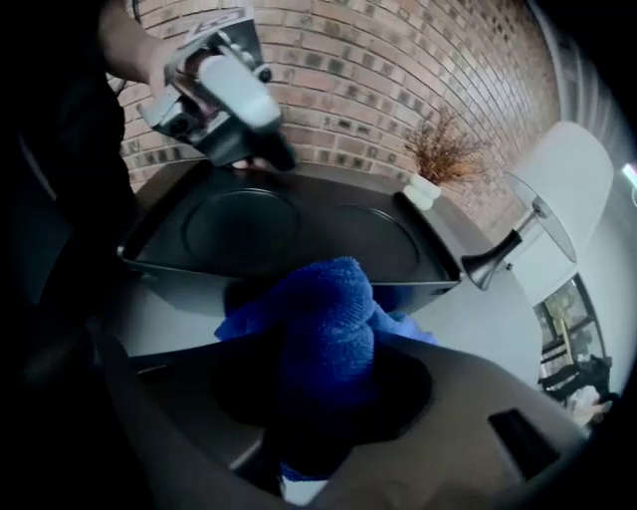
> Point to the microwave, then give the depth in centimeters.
not found
> Find the tray and give the pixel.
(290, 234)
